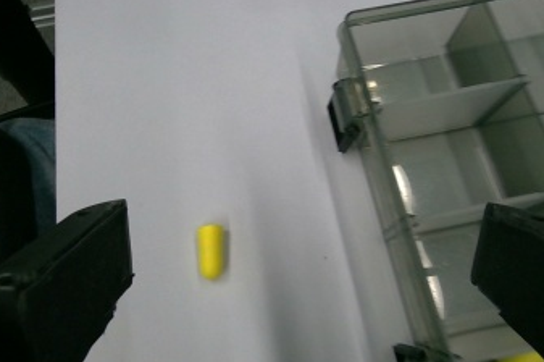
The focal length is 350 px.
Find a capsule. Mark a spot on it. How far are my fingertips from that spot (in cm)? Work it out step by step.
Where the fingertips would meet: pixel (293, 204), depth ~ 11.2 cm
Capsule: pixel (212, 251), depth ~ 16.3 cm
Forward = object depth - fingertip depth = 16.3 - 11.2 = 5.1 cm
Right of the fingertips ~ -3.4 cm
Down from the fingertips ~ 2.5 cm
Straight-line distance = sqrt(forward**2 + right**2 + down**2) = sqrt(5.1**2 + (-3.4)**2 + 2.5**2) = 6.6 cm
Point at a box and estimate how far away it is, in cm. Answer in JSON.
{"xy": [409, 112], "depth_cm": 15.2}
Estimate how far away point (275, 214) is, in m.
0.176
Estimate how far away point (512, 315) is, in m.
0.076
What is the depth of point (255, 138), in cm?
19.0
